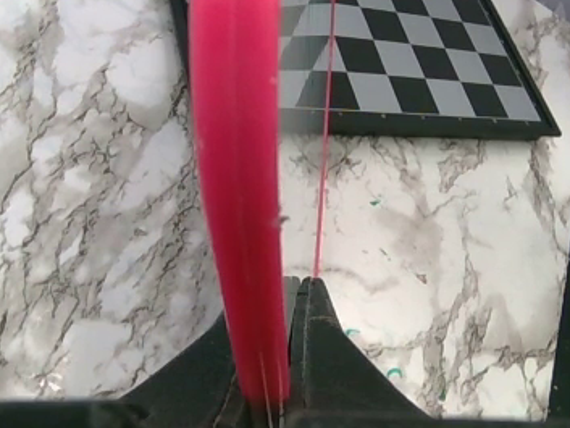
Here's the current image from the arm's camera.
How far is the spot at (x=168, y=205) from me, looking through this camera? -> 373 millimeters
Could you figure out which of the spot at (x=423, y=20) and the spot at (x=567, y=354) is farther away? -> the spot at (x=423, y=20)
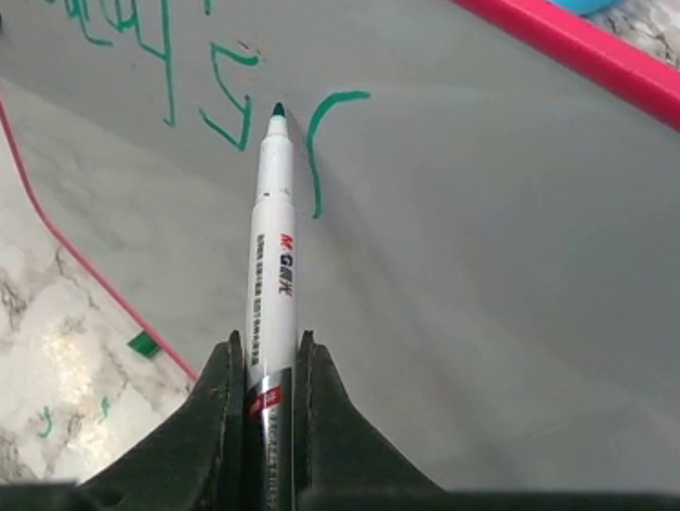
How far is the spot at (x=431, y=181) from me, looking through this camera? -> 160 millimeters
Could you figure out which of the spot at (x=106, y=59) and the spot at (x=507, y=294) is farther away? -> the spot at (x=106, y=59)
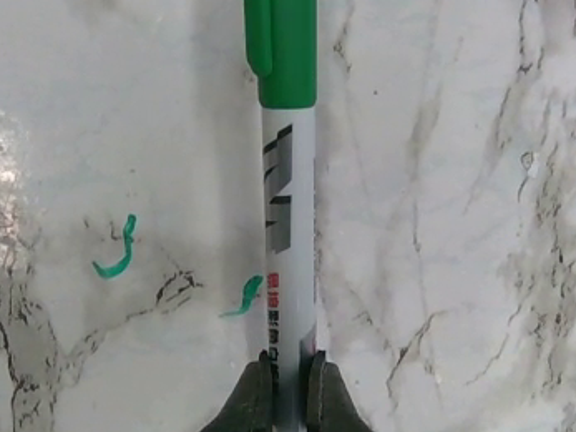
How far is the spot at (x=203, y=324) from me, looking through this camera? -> 179 millimeters
